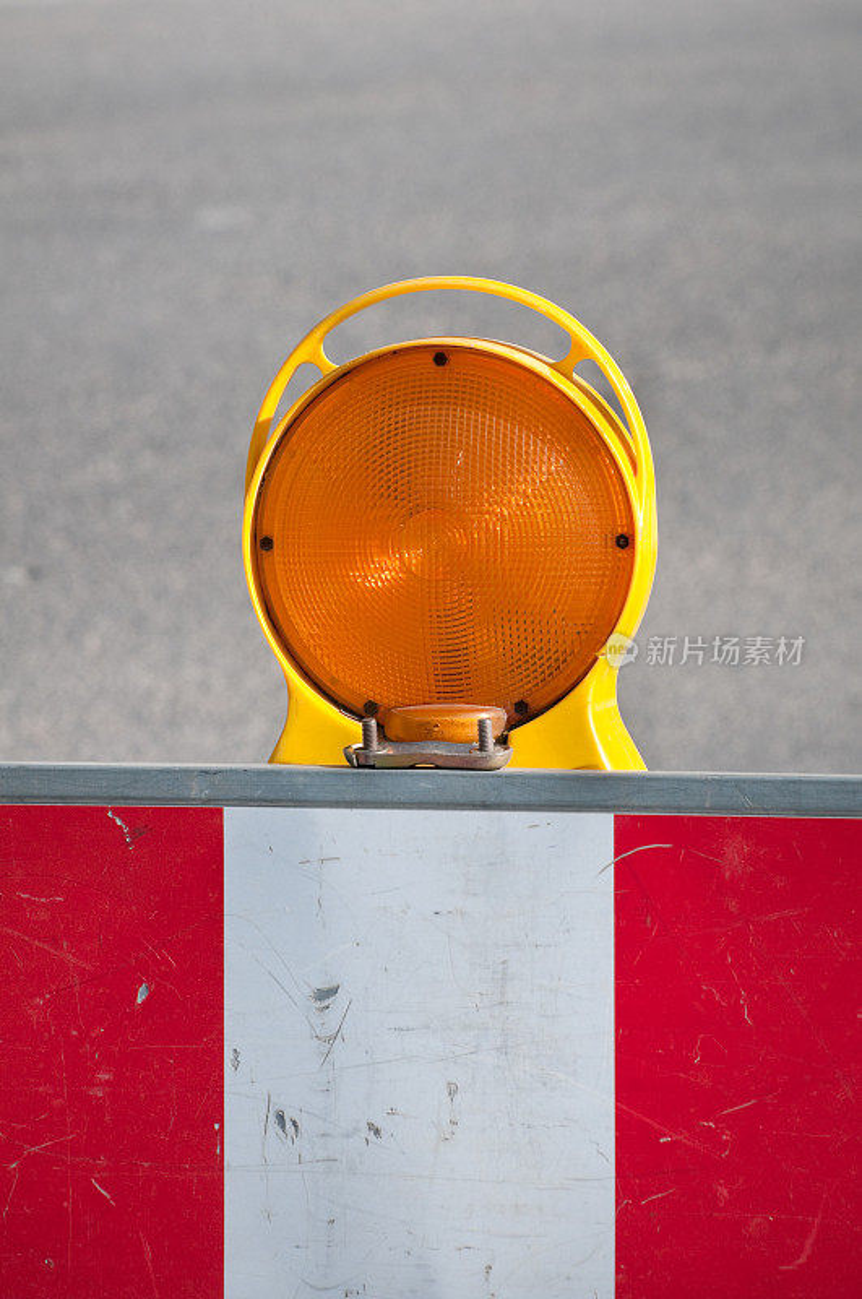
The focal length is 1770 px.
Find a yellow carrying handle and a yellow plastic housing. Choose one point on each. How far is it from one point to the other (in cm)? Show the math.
Yellow carrying handle: at (463, 284), depth ≈ 92.8 cm
Yellow plastic housing: at (453, 535), depth ≈ 87.1 cm
Gap in the image plane ≈ 13.5 cm
Depth gap = 92.8 − 87.1 = 5.7 cm
Distance = √(gap in the image plane² + depth gap²) = √(13.5² + 5.7²) = 14.7 cm
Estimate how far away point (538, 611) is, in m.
0.872
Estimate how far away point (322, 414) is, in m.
0.901
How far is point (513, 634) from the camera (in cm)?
87.6
